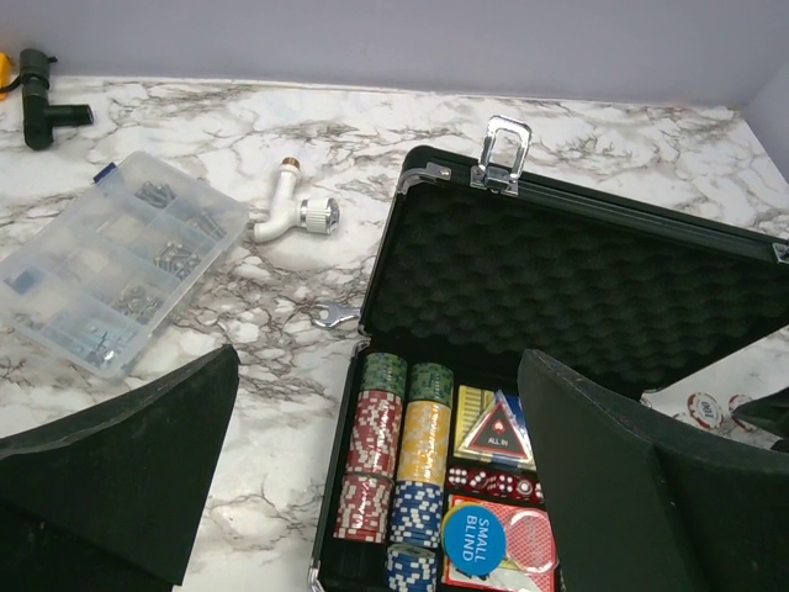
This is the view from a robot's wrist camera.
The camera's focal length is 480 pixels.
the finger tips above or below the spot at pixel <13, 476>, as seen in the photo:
above
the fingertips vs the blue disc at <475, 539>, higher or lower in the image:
higher
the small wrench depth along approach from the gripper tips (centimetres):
22.0
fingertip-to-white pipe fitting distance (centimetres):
37.5
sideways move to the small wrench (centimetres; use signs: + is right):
-5.3
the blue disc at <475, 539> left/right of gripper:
right
